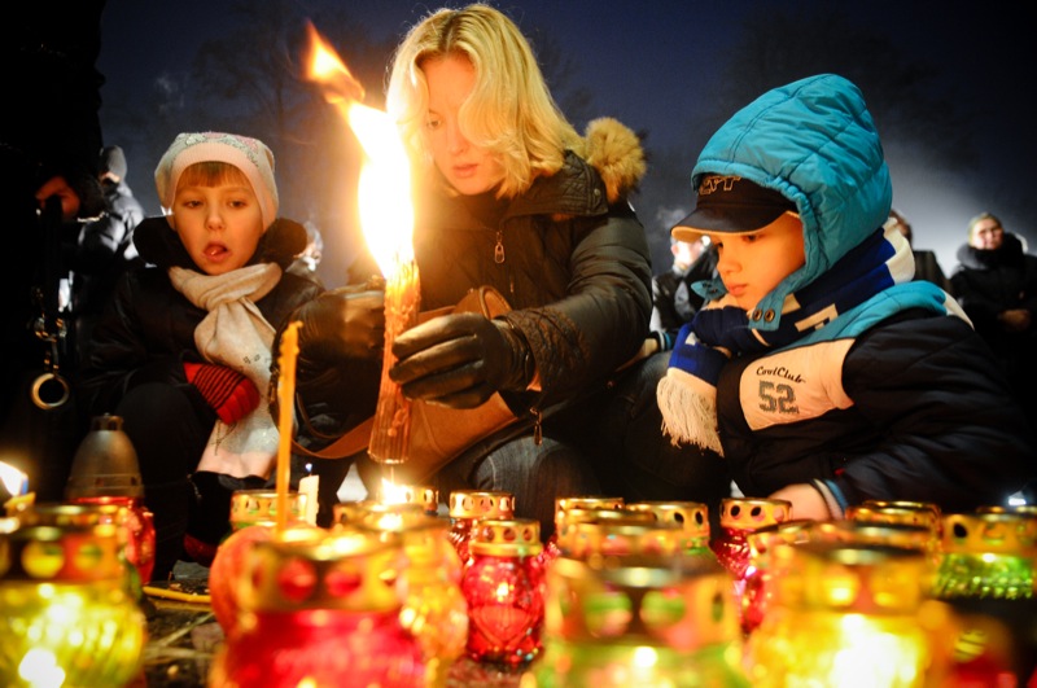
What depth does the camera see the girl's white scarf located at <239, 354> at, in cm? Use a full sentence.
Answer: From where the picture was taken, the girl's white scarf located at <239, 354> is about 193.3 centimeters away.
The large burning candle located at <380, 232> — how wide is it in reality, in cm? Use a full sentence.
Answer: Measured across, the large burning candle located at <380, 232> comes to 5.1 centimeters.
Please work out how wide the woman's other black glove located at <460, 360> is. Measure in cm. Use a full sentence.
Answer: The real width of the woman's other black glove located at <460, 360> is roughly 10.5 centimeters.
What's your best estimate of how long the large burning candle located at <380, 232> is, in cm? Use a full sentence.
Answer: The estimated length of the large burning candle located at <380, 232> is 47.2 centimeters.
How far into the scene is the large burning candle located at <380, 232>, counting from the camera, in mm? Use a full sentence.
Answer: From the viewpoint of this photo, the large burning candle located at <380, 232> is 1218 millimeters away.
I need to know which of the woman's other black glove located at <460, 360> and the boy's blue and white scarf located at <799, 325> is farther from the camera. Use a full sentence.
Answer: Between the woman's other black glove located at <460, 360> and the boy's blue and white scarf located at <799, 325>, the greater distance from the camera belongs to the boy's blue and white scarf.
